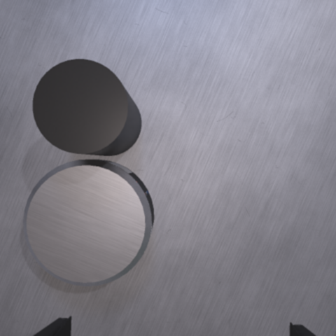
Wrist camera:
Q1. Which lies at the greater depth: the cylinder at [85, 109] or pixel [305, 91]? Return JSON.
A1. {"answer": "pixel [305, 91]"}

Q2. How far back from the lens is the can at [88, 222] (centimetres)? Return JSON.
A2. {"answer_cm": 20.9}

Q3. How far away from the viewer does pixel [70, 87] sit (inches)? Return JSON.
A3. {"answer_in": 6.7}

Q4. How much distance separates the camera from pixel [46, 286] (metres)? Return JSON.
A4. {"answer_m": 0.246}

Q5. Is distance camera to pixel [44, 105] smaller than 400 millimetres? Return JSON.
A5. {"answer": true}

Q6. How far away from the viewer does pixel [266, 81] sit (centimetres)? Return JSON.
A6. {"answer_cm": 23.9}

